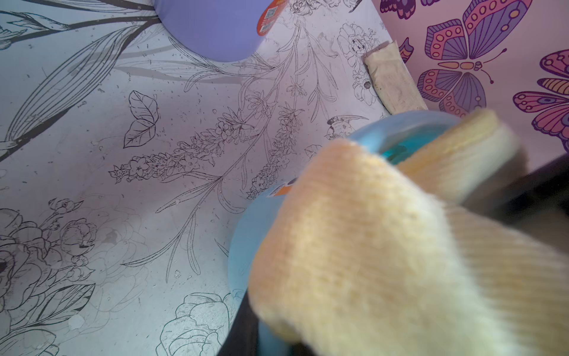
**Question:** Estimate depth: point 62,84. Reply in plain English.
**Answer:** The camera is 0.207 m from point 62,84.

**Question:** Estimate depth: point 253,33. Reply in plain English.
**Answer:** The camera is 0.247 m from point 253,33.

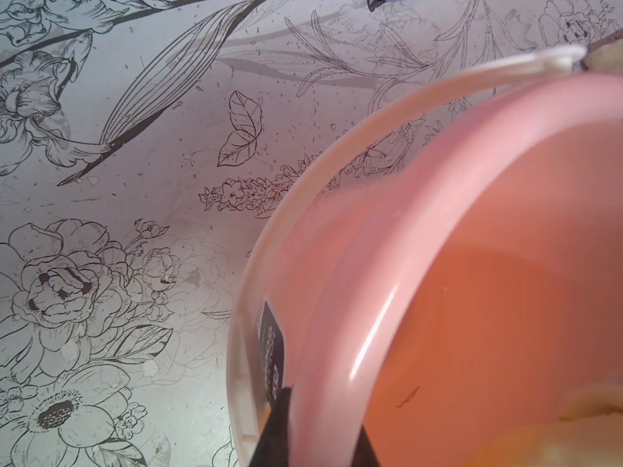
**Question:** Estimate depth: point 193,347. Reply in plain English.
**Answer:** The camera is 0.248 m from point 193,347.

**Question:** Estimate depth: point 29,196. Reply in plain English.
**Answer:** The camera is 0.232 m from point 29,196.

